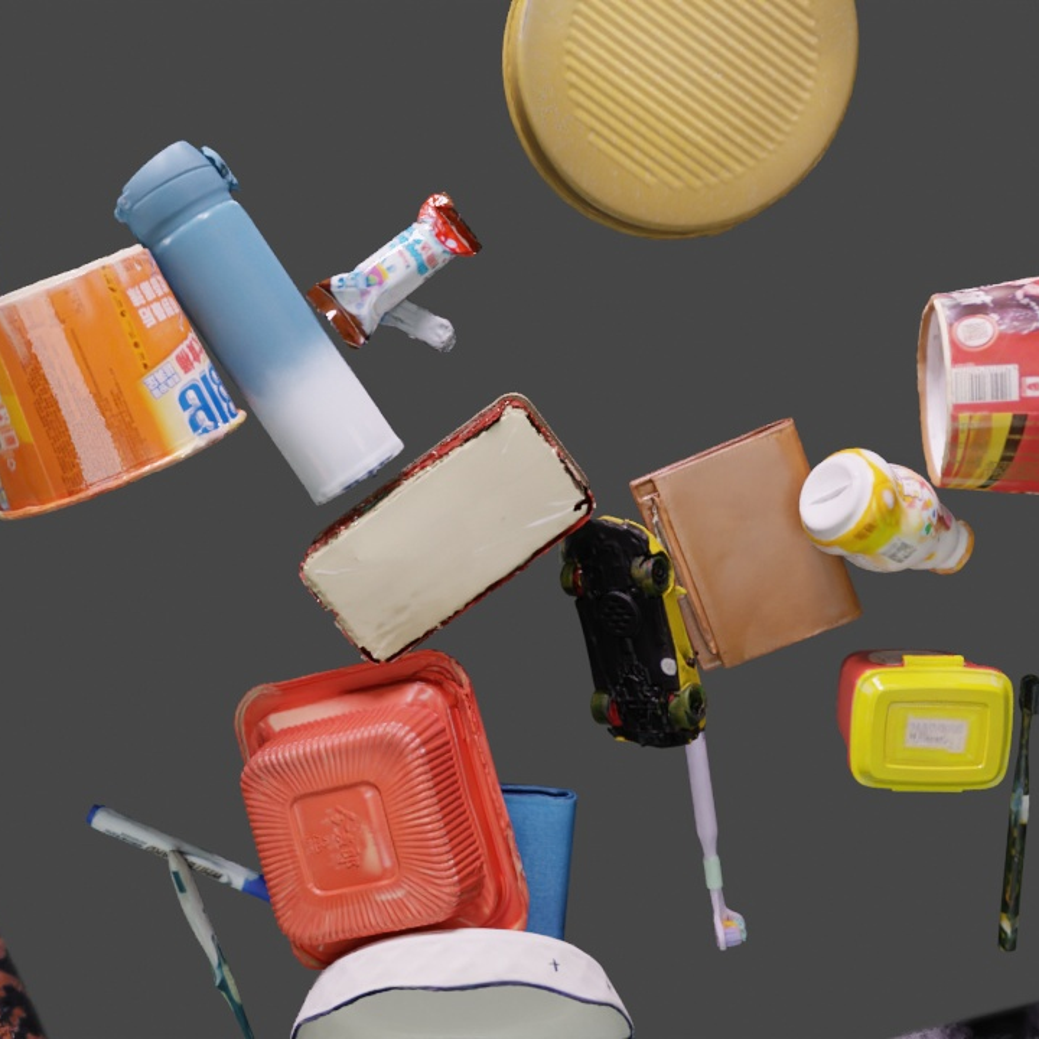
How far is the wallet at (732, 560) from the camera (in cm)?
80.6
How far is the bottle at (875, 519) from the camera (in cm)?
77.5
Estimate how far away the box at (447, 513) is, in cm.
78.8
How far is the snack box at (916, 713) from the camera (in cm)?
79.6
